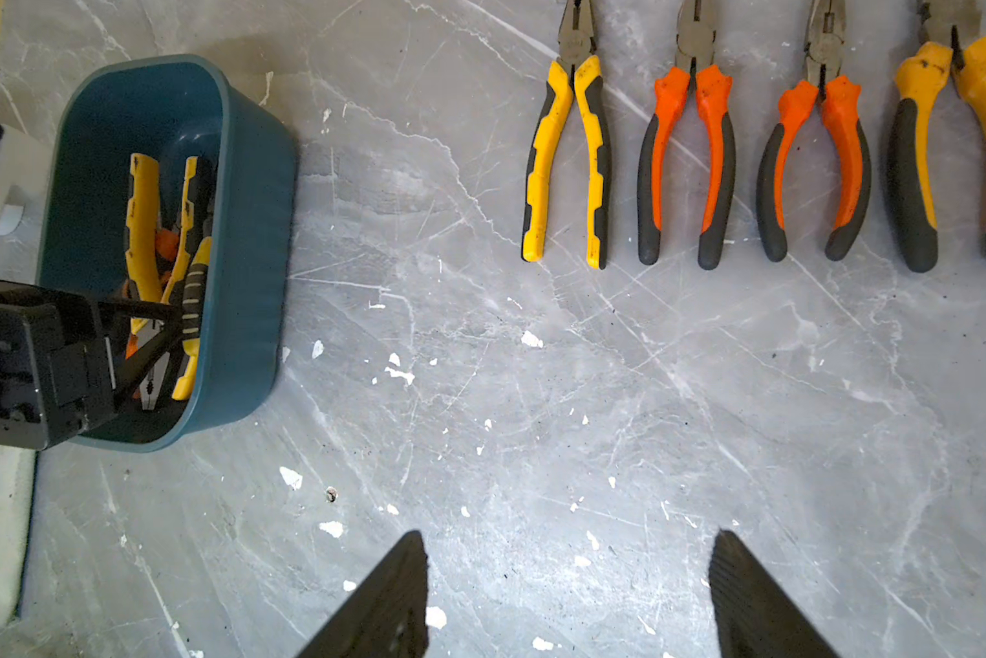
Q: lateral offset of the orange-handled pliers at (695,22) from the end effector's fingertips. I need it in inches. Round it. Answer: right: 3 inches
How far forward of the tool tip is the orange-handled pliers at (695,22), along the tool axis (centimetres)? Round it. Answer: 24 centimetres
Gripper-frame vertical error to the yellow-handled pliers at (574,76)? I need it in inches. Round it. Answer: up: 3 inches
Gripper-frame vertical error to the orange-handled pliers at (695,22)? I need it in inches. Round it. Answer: up: 4 inches
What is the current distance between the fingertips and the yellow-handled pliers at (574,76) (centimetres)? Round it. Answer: 26 centimetres
